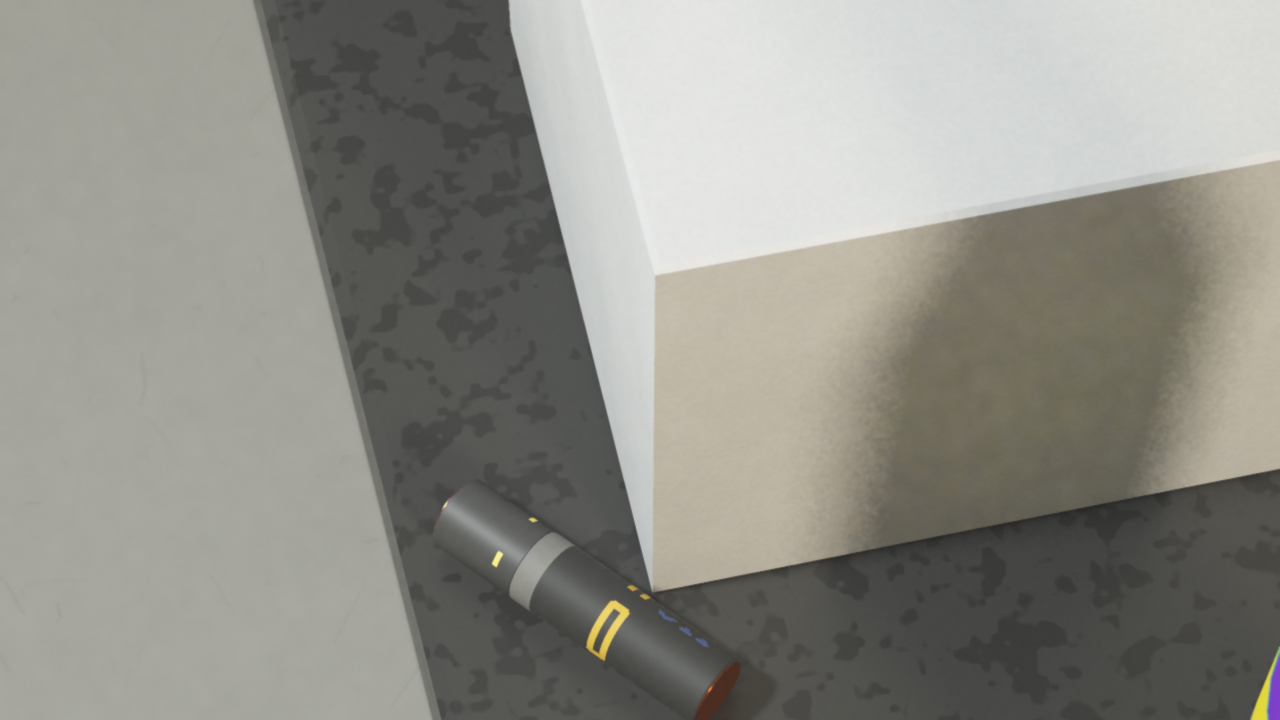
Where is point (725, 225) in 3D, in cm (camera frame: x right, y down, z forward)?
(1.0, -1.5, 33.1)

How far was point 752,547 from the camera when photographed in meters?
0.389

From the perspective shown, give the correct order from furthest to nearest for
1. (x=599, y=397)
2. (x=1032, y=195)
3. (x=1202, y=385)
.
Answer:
(x=599, y=397) > (x=1202, y=385) > (x=1032, y=195)

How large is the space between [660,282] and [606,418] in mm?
81

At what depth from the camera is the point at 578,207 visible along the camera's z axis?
395mm

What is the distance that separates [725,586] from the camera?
39.5cm

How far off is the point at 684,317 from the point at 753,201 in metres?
0.016

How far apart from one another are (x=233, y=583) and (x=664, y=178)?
0.863 metres

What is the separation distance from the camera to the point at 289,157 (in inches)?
50.60

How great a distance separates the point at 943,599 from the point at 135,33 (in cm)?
98.1

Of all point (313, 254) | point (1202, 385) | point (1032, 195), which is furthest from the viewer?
point (313, 254)

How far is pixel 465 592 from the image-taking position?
1.294 ft

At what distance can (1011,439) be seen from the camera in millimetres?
379

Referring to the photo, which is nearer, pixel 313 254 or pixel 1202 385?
pixel 1202 385

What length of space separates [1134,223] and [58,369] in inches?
36.83

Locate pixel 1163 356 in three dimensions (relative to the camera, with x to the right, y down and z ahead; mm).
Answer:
(66, 0, 370)

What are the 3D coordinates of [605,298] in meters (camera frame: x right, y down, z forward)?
(-0.004, -0.008, 0.383)

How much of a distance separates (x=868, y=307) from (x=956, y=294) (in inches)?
0.42

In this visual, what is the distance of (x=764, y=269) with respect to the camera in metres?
0.333

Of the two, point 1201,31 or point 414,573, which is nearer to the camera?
point 1201,31

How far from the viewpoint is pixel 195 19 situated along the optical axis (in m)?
1.326

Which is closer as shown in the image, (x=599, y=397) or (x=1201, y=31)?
(x=1201, y=31)

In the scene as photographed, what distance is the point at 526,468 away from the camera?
0.404m
